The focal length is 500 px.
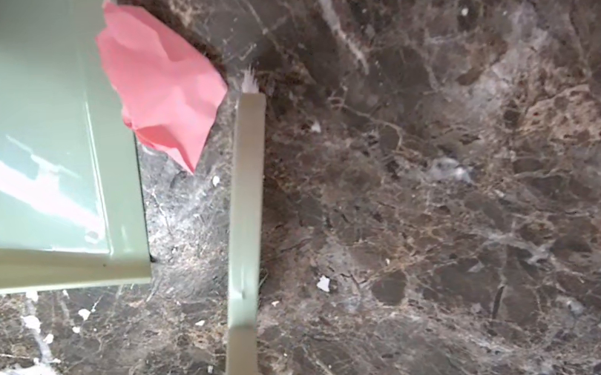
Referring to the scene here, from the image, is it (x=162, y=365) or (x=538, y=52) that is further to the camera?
(x=162, y=365)

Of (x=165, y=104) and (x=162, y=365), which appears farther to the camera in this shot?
(x=162, y=365)

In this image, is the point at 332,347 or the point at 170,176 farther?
the point at 332,347

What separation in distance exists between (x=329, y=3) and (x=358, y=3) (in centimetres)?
1.0

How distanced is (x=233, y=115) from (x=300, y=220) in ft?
0.166

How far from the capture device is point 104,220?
20.8 centimetres

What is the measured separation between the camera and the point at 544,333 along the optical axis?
245 millimetres

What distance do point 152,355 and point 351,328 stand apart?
99 mm

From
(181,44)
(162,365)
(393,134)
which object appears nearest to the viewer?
(181,44)

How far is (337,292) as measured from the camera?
229mm

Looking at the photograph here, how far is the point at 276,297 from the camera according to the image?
228 mm

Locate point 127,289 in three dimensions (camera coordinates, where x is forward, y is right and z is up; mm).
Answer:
(221, -81, -45)

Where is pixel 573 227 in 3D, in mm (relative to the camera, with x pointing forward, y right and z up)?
(225, 112, -17)

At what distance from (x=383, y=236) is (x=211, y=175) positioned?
7.7 cm

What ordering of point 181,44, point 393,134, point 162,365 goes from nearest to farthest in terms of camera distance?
point 181,44 < point 393,134 < point 162,365

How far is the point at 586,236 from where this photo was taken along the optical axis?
227mm

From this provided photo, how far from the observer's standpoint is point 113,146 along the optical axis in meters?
0.197

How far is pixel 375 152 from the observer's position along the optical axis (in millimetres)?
206

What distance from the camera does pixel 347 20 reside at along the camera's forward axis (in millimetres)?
188

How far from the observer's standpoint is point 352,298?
0.231 m

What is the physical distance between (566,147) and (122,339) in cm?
20.7

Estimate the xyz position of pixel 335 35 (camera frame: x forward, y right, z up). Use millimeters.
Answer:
(190, 11, 50)

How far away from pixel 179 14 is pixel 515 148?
13.7 centimetres
